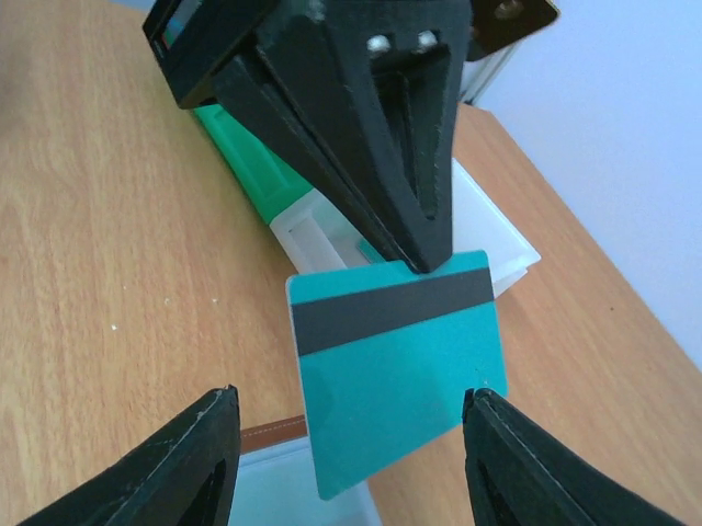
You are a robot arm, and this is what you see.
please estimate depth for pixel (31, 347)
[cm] 21.5 centimeters or so.
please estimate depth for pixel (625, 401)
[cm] 41.7 centimeters or so.
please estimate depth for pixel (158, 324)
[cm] 25.2 centimeters or so.
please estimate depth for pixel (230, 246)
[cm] 31.4 centimeters or so.
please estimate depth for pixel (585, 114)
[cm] 64.1 centimeters or so.
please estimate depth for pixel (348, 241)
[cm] 37.0 centimeters or so.
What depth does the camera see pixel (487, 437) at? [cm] That's 8.1 centimeters.
